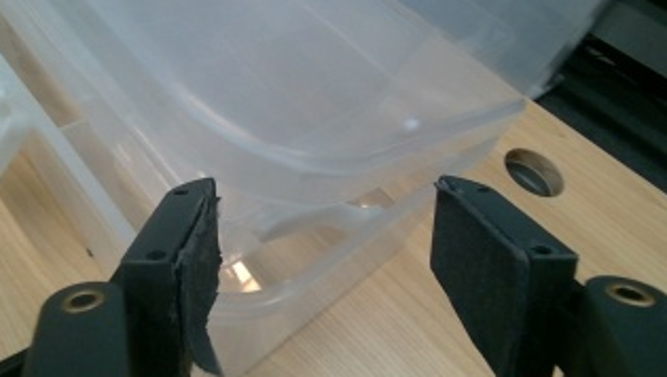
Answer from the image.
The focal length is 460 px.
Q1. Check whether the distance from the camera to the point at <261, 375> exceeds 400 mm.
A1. no

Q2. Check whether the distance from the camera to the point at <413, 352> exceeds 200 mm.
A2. yes

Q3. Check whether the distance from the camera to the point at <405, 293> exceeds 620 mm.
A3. no

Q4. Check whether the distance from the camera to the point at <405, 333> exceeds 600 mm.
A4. no

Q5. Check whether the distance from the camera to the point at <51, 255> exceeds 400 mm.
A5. no

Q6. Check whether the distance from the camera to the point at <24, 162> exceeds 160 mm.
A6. yes

